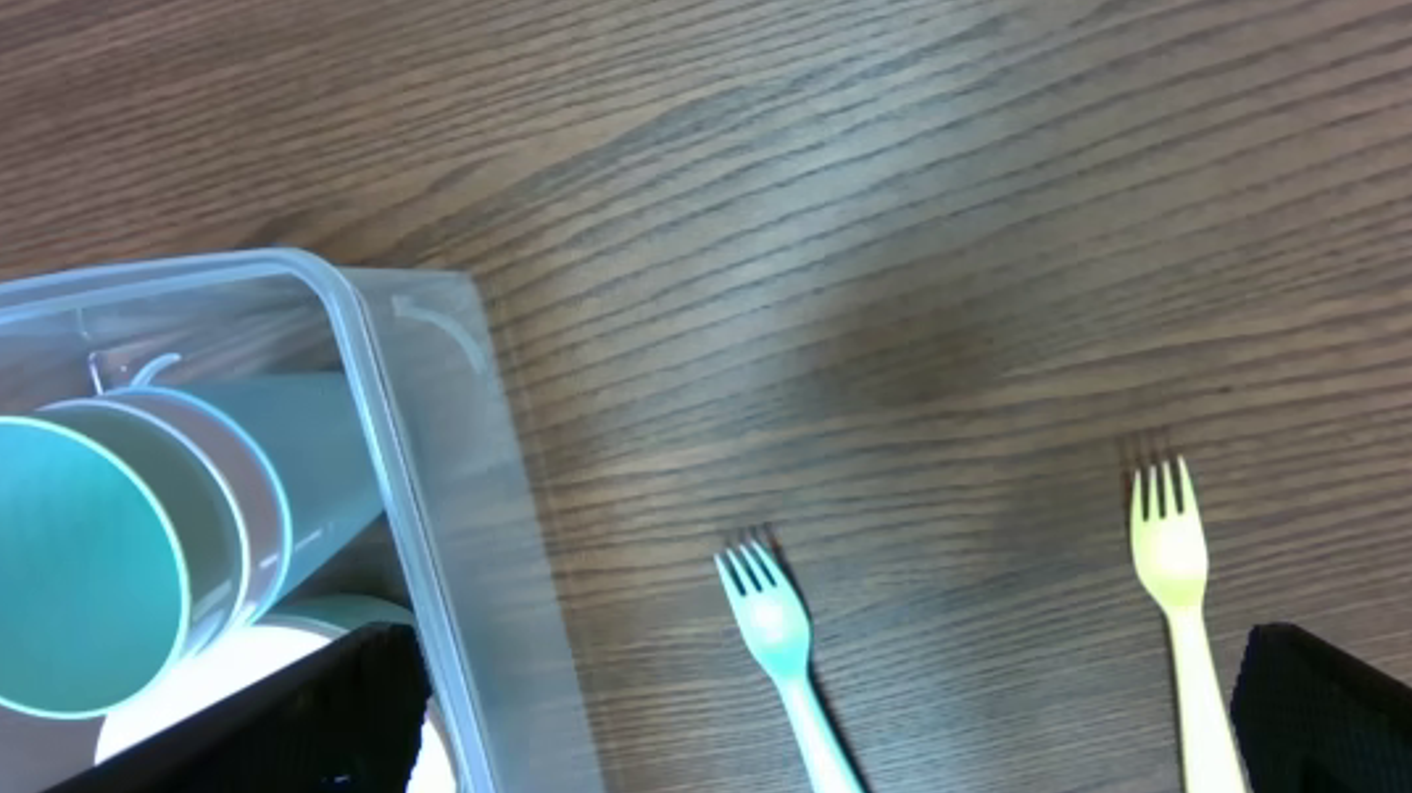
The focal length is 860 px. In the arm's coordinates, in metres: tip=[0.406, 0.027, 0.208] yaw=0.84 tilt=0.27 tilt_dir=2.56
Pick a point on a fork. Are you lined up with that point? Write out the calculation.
Fork: at (775, 625)
Going straight down, the gripper lands at: (845, 365)
Error right in the image ≈ -0.024 m
Error up in the image ≈ -0.096 m
Image right, in the arm's axes = (cos(yaw), sin(yaw)) = (cos(0.84), sin(0.84)) = (0.667, 0.745)
Image up, in the arm's axes = (-sin(yaw), cos(yaw)) = (-0.745, 0.667)
Move = error right · image right + error up · image up = -0.024 · (0.667, 0.745) + (-0.096) · (-0.745, 0.667) = (0.056, -0.082) m
Target = tip + move = (0.406, 0.027) + (0.056, -0.082) = (0.462, -0.055) m
Distance to move = √(0.056² + (-0.082)²) = 0.099 m
Lined up (within 0.02 m)? 0.099 ≥ 0.02, so no
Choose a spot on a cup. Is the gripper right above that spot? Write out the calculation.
Cup: at (82, 562)
Going straight down, the gripper lands at: (845, 365)
Error right in the image ≈ -0.188 m
Error up in the image ≈ -0.034 m
Image right, in the arm's axes = (cos(yaw), sin(yaw)) = (cos(0.84), sin(0.84)) = (0.667, 0.745)
Image up, in the arm's axes = (-sin(yaw), cos(yaw)) = (-0.745, 0.667)
Move = error right · image right + error up · image up = -0.188 · (0.667, 0.745) + (-0.034) · (-0.745, 0.667) = (-0.100, -0.163) m
Target = tip + move = (0.406, 0.027) + (-0.100, -0.163) = (0.306, -0.136) m
Distance to move = √((-0.100)² + (-0.163)²) = 0.191 m
Lined up (within 0.02 m)? 0.191 ≥ 0.02, so no
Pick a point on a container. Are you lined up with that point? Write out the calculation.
Container: at (219, 338)
Going straight down, the gripper lands at: (845, 365)
Error right in the image ≈ -0.233 m
Error up in the image ≈ 0.007 m
Image right, in the arm's axes = (cos(yaw), sin(yaw)) = (cos(0.84), sin(0.84)) = (0.667, 0.745)
Image up, in the arm's axes = (-sin(yaw), cos(yaw)) = (-0.745, 0.667)
Move = error right · image right + error up · image up = -0.233 · (0.667, 0.745) + 0.007 · (-0.745, 0.667) = (-0.161, -0.169) m
Target = tip + move = (0.406, 0.027) + (-0.161, -0.169) = (0.245, -0.142) m
Distance to move = √((-0.161)² + (-0.169)²) = 0.233 m
Lined up (within 0.02 m)? 0.233 ≥ 0.02, so no
